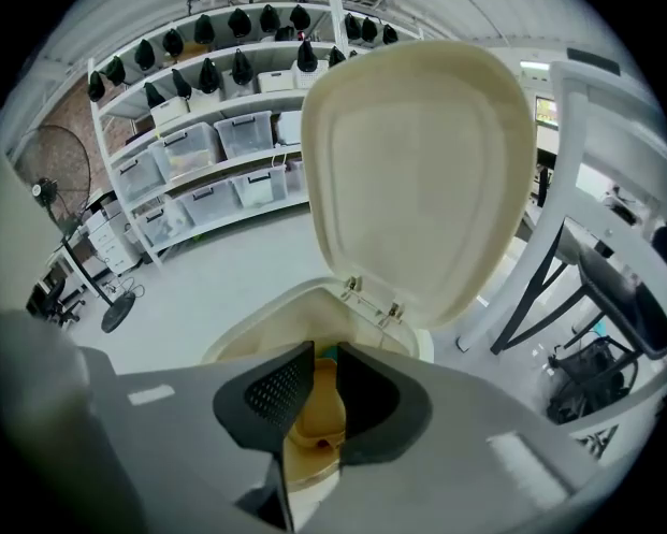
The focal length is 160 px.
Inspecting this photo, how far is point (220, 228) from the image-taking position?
134.5 cm

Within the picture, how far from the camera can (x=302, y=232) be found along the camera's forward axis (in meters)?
1.214

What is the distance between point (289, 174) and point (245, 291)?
0.999 metres

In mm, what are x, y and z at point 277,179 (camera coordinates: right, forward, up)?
(-424, 1111, 664)

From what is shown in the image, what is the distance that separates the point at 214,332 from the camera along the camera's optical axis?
0.704 metres

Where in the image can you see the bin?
(270, 320)

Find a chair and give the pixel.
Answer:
[620, 306]

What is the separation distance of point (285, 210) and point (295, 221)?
26.0cm

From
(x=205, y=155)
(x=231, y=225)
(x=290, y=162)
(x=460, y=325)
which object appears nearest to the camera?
(x=460, y=325)

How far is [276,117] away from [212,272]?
125.5 centimetres

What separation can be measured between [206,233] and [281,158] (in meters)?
1.004

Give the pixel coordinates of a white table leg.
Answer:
(545, 251)

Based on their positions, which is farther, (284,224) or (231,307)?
(284,224)

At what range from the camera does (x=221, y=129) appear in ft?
2.567

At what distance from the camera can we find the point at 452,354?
489mm

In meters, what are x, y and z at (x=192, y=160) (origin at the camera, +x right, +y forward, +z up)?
(-0.935, 0.750, 0.709)

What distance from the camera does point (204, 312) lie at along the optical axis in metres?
0.784

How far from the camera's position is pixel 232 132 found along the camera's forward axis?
837 millimetres

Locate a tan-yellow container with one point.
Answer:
[316, 420]

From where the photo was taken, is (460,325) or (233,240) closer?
(460,325)

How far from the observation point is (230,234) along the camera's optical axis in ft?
4.137
